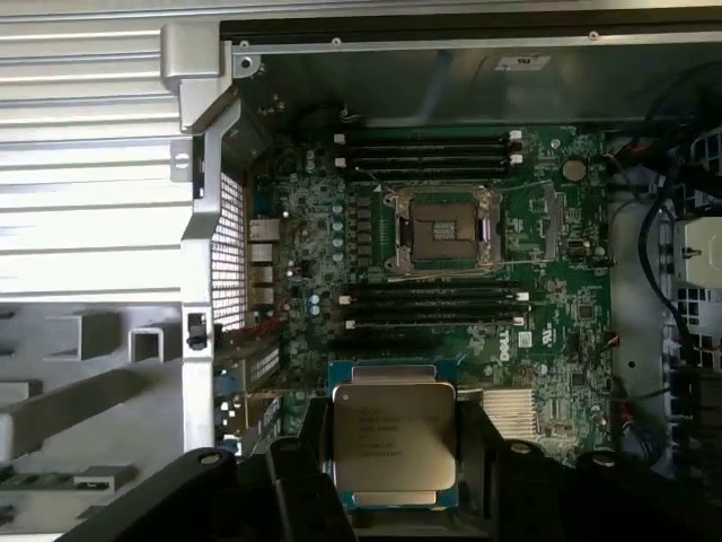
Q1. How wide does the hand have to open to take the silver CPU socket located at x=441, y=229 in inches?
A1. 3.4in.

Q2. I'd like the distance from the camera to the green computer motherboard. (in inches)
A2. 15.0in.

